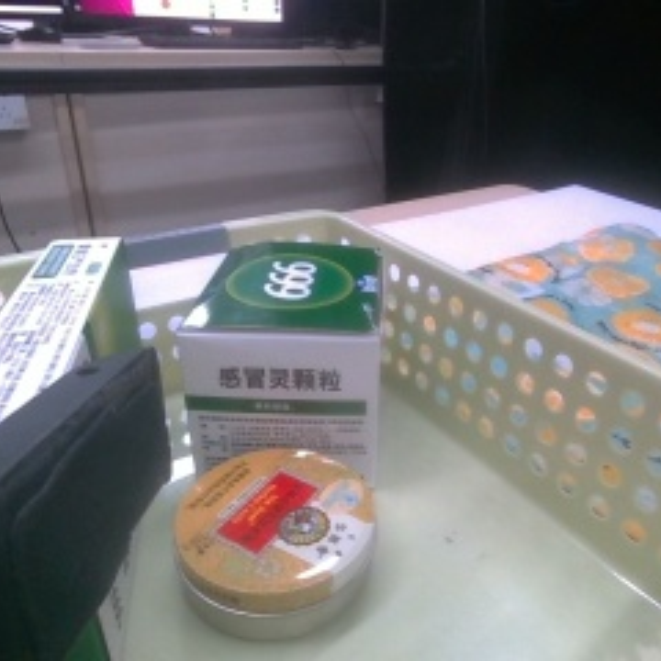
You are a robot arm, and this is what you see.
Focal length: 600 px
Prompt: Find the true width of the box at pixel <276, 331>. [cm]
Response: 7.4 cm.

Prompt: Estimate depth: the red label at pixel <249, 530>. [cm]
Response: 20.7 cm.

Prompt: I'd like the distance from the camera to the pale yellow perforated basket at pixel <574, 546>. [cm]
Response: 23.6 cm.

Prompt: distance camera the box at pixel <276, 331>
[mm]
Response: 223 mm.

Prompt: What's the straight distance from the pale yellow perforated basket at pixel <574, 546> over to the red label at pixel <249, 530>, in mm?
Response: 126 mm.

